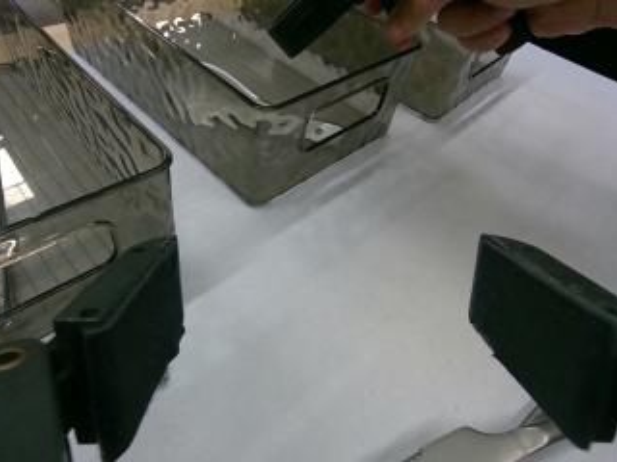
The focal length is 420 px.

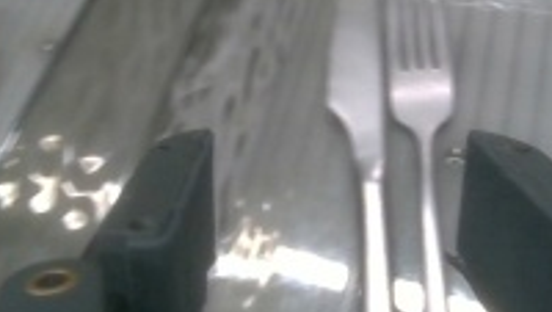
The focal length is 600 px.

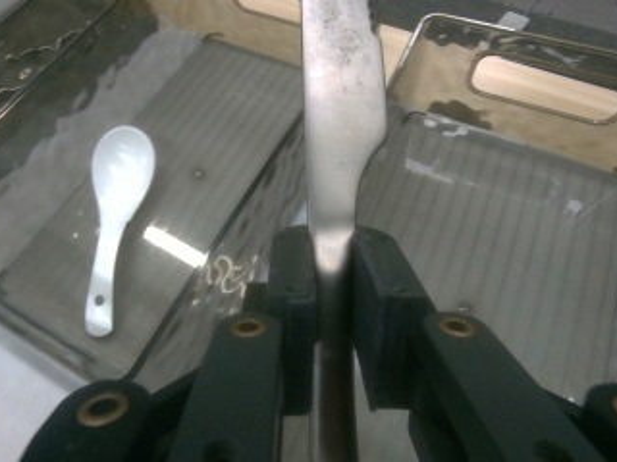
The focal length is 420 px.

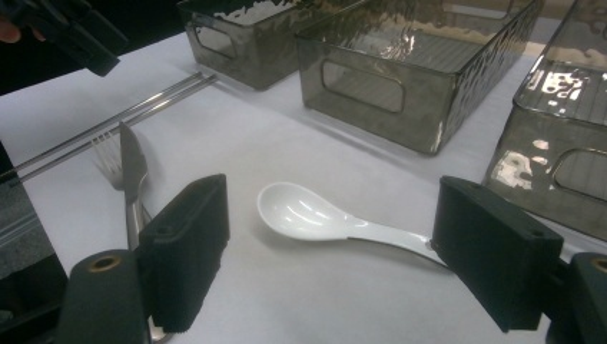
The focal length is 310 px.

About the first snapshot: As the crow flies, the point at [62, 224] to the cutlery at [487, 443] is twenty centimetres.
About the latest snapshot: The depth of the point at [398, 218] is twenty-two centimetres.
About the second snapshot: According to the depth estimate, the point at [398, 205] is twenty-one centimetres from the camera.
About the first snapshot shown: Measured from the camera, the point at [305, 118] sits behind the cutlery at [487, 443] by six centimetres.
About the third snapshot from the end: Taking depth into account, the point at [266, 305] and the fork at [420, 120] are nine centimetres apart.
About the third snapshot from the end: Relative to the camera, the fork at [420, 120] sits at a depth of twenty-three centimetres.
